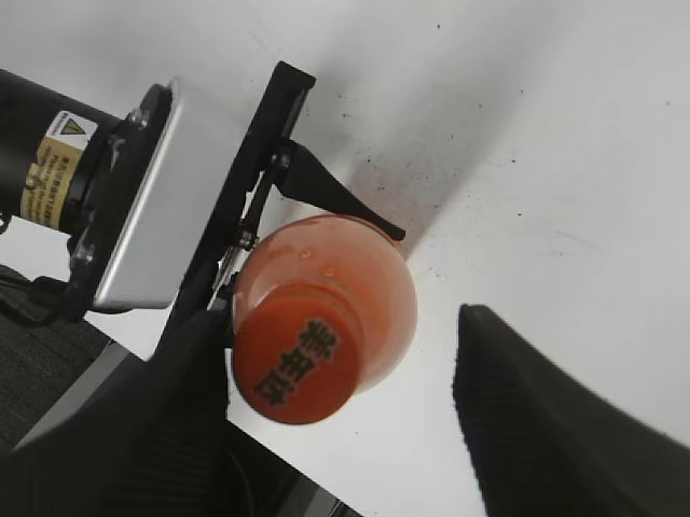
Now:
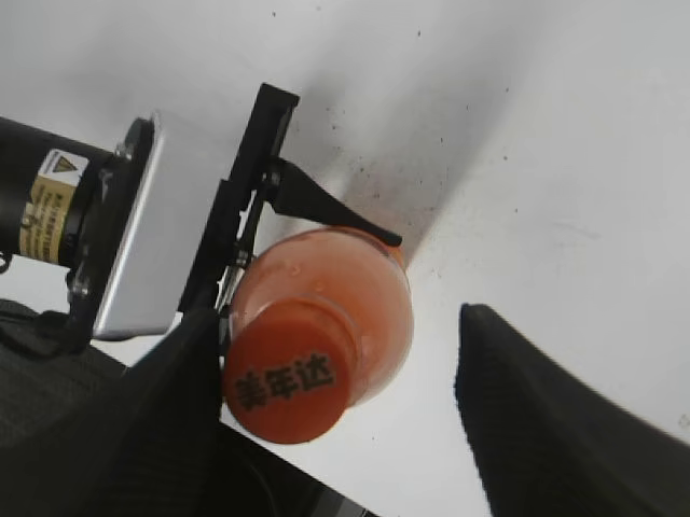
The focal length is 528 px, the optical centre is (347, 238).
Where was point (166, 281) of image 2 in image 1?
[172, 254]
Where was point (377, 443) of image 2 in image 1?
[361, 434]
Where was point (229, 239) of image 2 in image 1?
[234, 219]
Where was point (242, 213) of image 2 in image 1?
[248, 194]
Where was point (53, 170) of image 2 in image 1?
[61, 132]
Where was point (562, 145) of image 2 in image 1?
[570, 153]
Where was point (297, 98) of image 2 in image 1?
[313, 80]
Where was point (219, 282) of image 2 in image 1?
[219, 262]
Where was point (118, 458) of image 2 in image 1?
on the gripper
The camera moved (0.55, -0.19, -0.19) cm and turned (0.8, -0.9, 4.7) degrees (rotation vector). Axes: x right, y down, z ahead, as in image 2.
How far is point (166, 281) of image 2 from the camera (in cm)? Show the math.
Same point in image 1: (172, 254)
Lens distortion: small
Without the rotation = (172, 254) rotated by (-0.8, 0.9, -4.7) degrees = (183, 275)
Shift in x = 183 - 166 = 17 px
Pixels from centre = 183 - 347 = -164 px
Depth = (focal length * move right - pixels from centre * move ahead) / shift = (528 * 0.55 - (-164) * (-0.19)) / 17 = (290.4 - 31.16) / 17 = 259.24 / 17 = 15.2 cm
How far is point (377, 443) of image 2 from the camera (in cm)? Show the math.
Same point in image 1: (361, 434)
Lens distortion: small
Without the rotation = (361, 434) rotated by (-0.8, 0.9, -4.7) degrees = (386, 440)
Shift in x = 386 - 377 = 9 px, too small to triangulate
Depth by eye ≈ 35.7 cm
